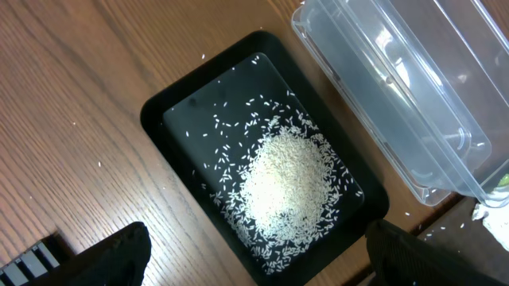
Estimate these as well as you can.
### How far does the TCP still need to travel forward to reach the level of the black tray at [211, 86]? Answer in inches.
10 inches.

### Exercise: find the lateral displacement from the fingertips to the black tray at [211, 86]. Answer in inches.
2 inches to the left.

